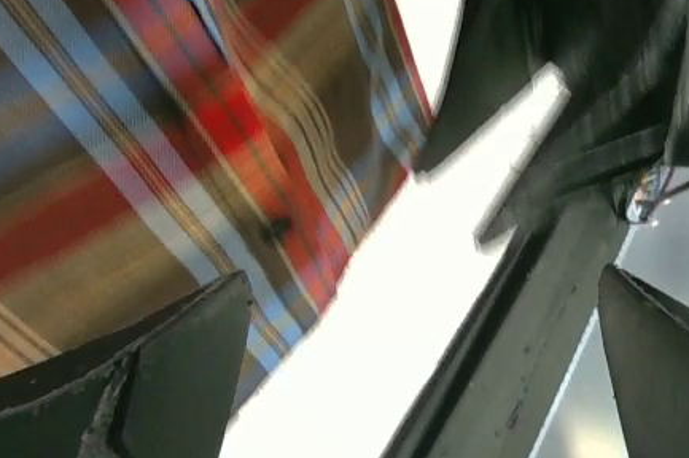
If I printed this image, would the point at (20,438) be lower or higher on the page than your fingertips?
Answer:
lower
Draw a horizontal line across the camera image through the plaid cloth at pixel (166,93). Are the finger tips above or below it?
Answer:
below
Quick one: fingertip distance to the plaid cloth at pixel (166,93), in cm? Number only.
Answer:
11.7
